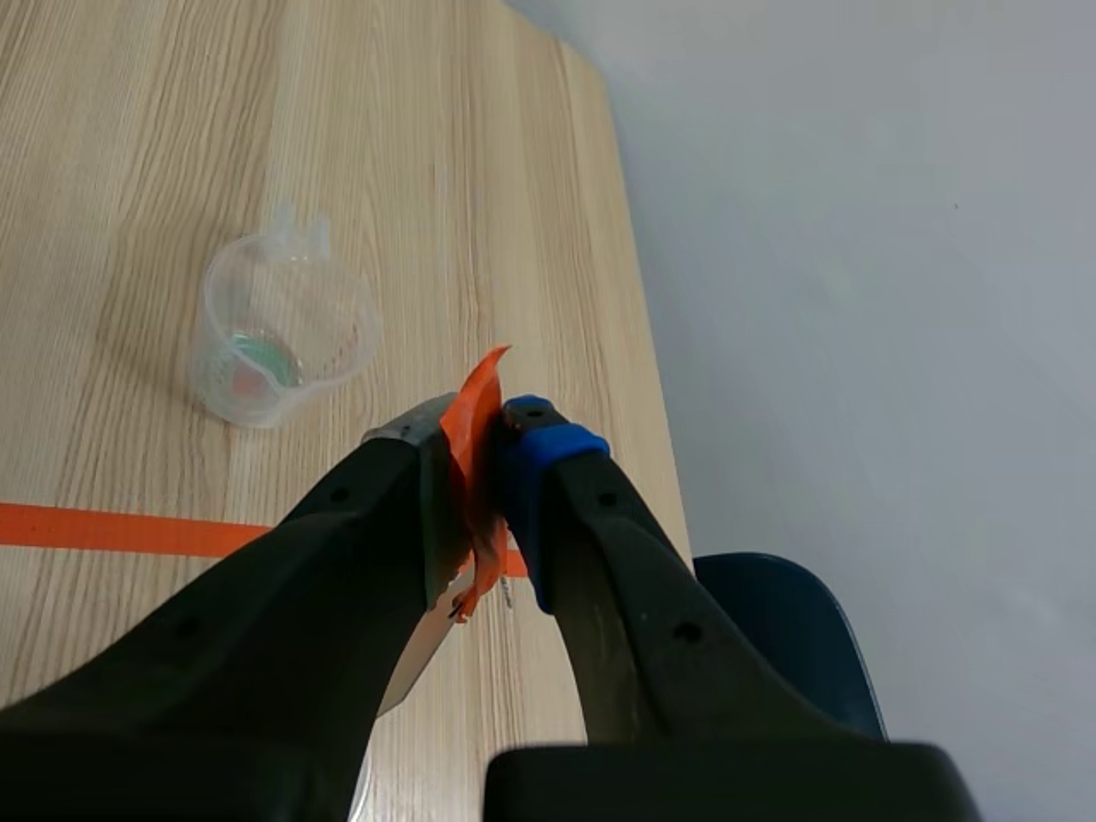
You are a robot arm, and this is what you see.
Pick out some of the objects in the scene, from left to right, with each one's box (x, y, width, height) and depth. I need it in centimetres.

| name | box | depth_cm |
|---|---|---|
| orange tape strip | [0, 502, 527, 75] | 37.1 |
| clear plastic cup | [190, 206, 187, 222] | 44.4 |
| dark blue chair | [694, 553, 191, 187] | 59.5 |

